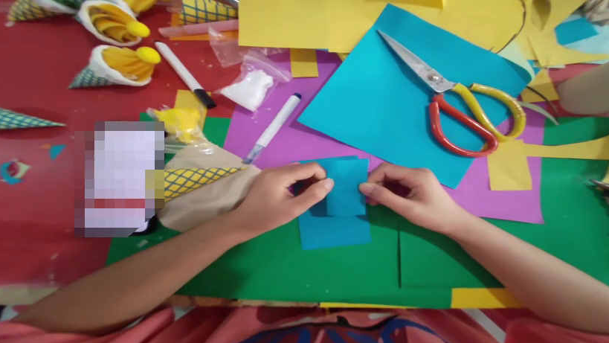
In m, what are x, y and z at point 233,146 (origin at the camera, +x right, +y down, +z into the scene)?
(-0.082, -0.039, 0.287)

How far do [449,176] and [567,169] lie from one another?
14.7 centimetres

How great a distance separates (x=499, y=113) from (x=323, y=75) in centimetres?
22.4

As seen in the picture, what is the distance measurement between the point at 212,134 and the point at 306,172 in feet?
0.494

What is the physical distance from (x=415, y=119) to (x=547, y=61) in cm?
20.0

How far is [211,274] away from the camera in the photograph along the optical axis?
28.1cm

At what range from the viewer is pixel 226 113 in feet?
0.952

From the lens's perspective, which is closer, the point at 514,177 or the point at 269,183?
the point at 269,183

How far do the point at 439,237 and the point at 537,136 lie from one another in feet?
0.661

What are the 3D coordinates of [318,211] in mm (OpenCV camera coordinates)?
(18, 59, 266)

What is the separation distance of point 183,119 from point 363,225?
25.2 centimetres

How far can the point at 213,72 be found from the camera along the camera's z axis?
0.298 meters

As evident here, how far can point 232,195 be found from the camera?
26.9cm

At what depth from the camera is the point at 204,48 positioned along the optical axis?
0.991 feet

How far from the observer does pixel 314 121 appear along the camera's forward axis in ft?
0.860

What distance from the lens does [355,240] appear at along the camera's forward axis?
0.260 meters

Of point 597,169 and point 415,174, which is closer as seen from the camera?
point 415,174

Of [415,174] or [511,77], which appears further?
[511,77]

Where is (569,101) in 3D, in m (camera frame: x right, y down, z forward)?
(0.322, -0.112, 0.239)

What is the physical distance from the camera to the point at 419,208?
19.8 centimetres

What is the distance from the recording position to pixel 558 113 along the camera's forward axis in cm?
24.3
